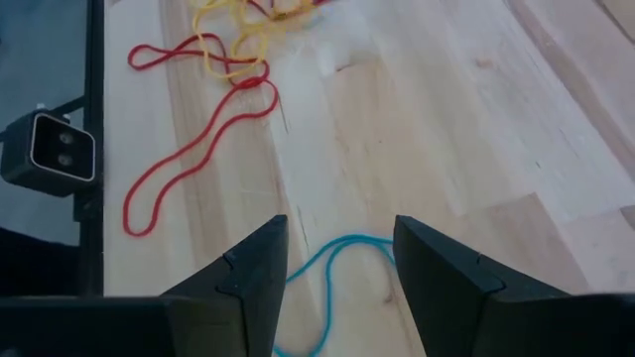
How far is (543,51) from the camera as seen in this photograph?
0.650ft

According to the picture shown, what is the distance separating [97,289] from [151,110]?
0.454ft

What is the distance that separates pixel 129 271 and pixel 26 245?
0.101 meters

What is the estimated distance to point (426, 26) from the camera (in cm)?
22.5

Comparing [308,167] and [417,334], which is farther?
[308,167]

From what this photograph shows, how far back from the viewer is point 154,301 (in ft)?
0.113

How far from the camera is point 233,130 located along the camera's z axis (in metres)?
0.235

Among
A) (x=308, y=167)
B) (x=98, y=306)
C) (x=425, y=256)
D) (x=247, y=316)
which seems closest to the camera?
(x=98, y=306)

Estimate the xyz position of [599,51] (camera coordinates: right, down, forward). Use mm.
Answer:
(167, -74, 189)

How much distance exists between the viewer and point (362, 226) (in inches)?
7.48

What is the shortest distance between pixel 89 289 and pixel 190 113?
0.142m

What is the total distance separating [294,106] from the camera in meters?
0.230

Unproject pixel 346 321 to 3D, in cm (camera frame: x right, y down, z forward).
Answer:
(1.6, 7.8, 17.5)

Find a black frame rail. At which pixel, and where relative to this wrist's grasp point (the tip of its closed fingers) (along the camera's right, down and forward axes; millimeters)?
(94, 119), offset (-200, -68, 165)

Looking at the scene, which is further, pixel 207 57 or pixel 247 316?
pixel 207 57

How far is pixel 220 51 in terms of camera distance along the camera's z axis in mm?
265

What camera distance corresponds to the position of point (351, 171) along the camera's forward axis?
20.3 centimetres

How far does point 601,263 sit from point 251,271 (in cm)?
17.7
